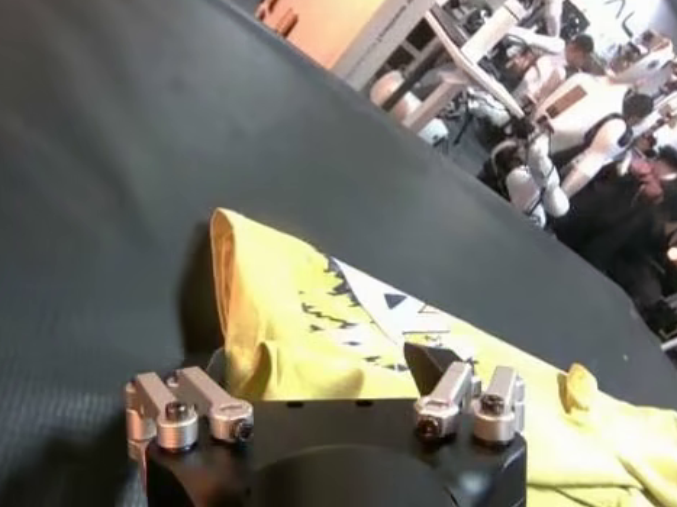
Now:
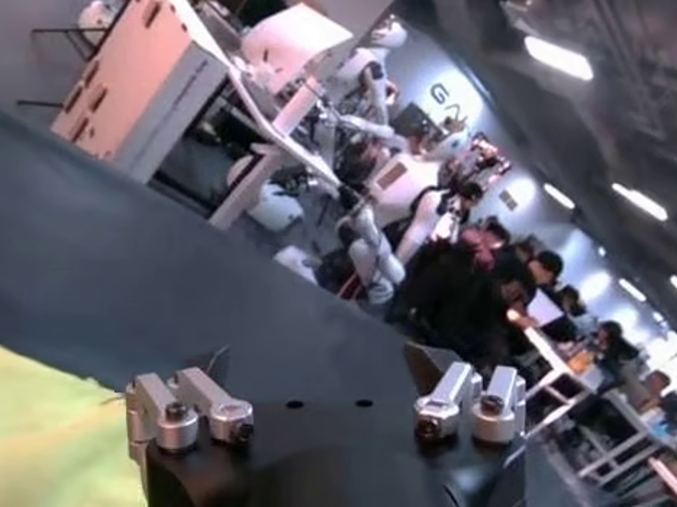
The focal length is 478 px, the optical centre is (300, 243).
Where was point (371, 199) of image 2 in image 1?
[548, 128]
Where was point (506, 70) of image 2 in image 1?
out of view
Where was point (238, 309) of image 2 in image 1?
[518, 262]
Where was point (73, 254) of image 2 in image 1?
[424, 217]
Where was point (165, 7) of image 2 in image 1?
out of view
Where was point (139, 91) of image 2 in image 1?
[343, 20]
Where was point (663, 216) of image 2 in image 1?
out of view
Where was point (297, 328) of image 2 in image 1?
[554, 279]
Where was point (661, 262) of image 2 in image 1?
out of view
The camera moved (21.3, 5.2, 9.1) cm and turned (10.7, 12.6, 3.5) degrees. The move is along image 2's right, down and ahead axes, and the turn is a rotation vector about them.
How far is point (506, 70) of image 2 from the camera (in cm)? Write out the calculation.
Same point in image 1: out of view, so can't triangulate
Depth: about 690.8 cm
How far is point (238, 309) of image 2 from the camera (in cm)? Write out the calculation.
Same point in image 1: (518, 262)
Lens distortion: small
Corrected for the turn = (518, 262) rotated by (-10.7, -12.6, -3.5) degrees = (407, 339)
Parallax in x = 407 - 238 = 169 px
Pixels from centre = 407 - 300 = 107 px
Depth = (focal length * move right - pixels from centre * move ahead) / parallax = (478 * 21.3 - 107 * 9.1) / 169 = (10181.4 - 973.7) / 169 = 9207.7 / 169 = 54.5 cm
